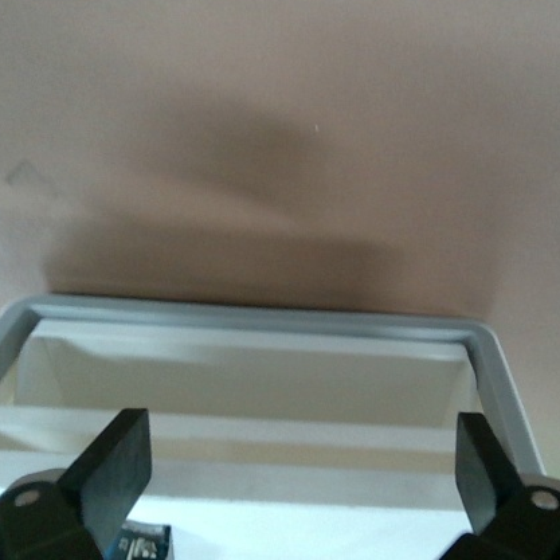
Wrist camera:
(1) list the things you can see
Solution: white container with a grey rim, small dark labelled item, two gripper fingers, beige surface, shadows
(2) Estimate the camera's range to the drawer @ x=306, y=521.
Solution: 18.5 centimetres.
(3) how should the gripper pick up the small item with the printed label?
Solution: move over it, then pinch its sides gently
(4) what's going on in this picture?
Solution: a gripper with two dark fingers is over a white container with a grey rim, which has a small dark item with a printed label in it, next to a plain beige surface.
